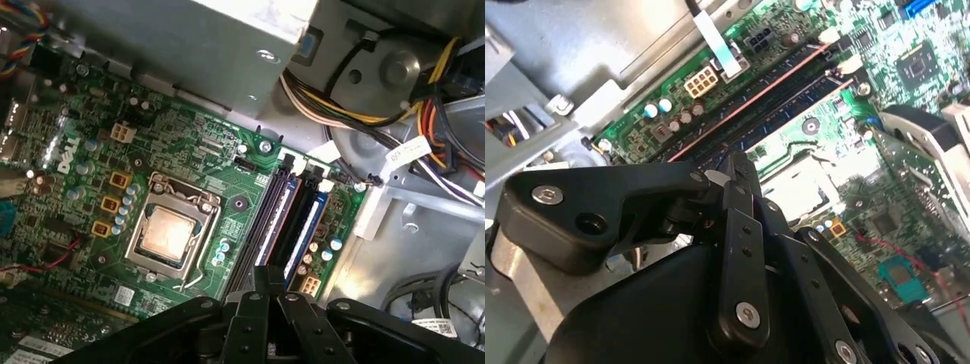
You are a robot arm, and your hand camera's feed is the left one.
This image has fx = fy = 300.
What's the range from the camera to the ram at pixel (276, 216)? 19.2 centimeters
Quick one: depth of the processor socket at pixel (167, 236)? 20.7 centimeters
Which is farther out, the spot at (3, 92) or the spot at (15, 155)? the spot at (15, 155)
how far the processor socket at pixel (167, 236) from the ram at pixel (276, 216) 7.7 centimeters
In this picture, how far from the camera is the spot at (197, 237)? 20.8 centimeters
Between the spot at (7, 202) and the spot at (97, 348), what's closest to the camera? the spot at (97, 348)
